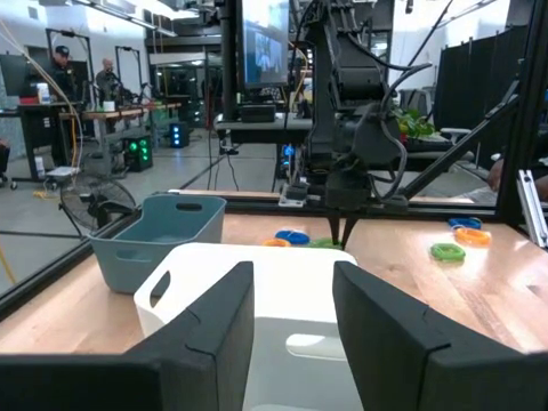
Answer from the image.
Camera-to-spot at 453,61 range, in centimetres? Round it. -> I'd estimate 340 cm.
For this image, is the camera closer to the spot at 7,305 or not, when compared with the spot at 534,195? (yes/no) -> yes
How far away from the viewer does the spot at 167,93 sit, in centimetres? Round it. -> Estimated at 490 cm.
